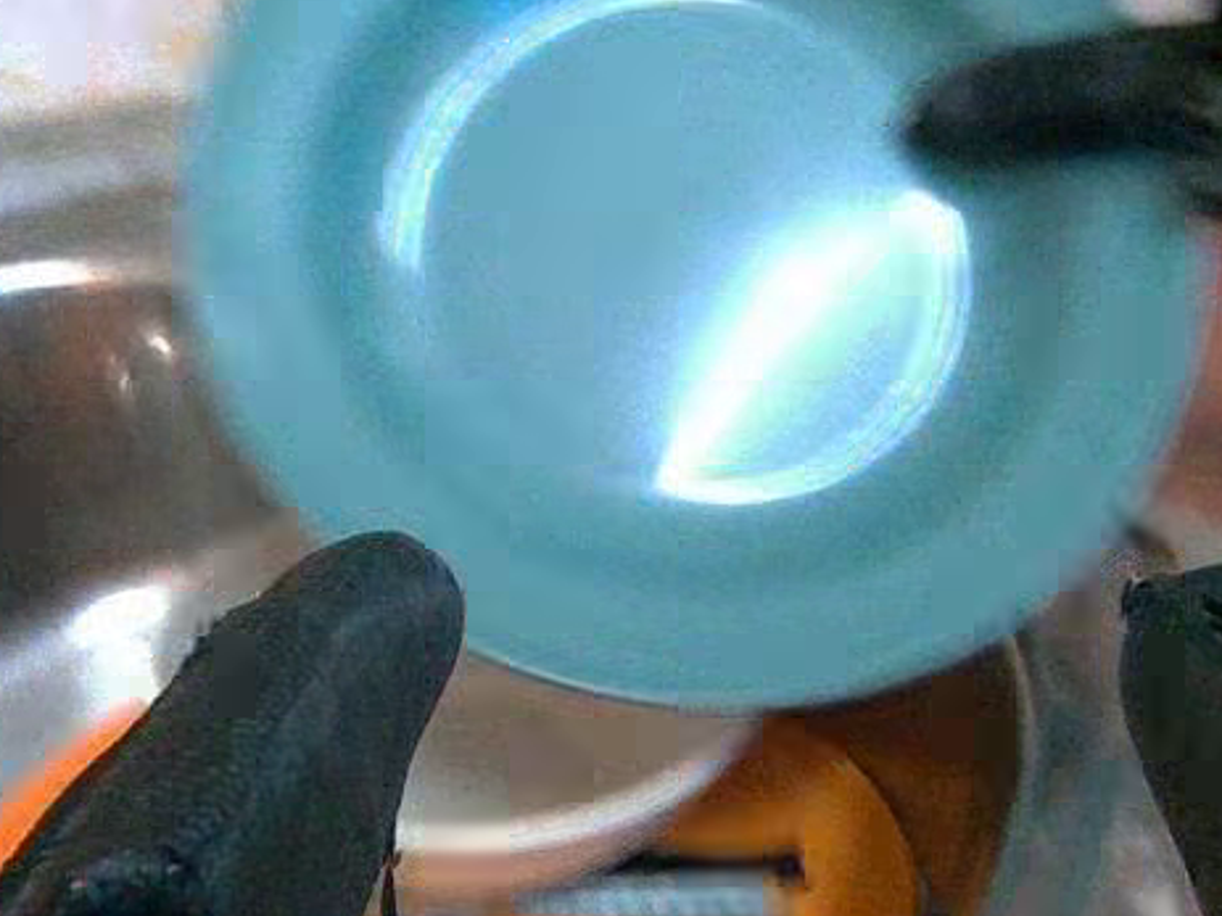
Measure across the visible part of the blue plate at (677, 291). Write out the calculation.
Physical size ≈ 21.2 cm
Endpoints: (188, 291), (1194, 291)
Apparent size = 1194 - 188 = 1006 px
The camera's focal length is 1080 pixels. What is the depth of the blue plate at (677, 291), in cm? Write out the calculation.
Distance from the camera = focal length · physical size / apparent size = 1080 · 21.2 / 1006 = 22.8 cm
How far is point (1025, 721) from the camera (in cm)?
22.6
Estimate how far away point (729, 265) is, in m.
0.249
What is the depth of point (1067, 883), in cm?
19.1
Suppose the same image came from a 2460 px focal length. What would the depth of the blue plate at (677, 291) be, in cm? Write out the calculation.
Distance from the camera = focal length · physical size / apparent size = 2460 · 21.2 / 1006 = 51.8 cm
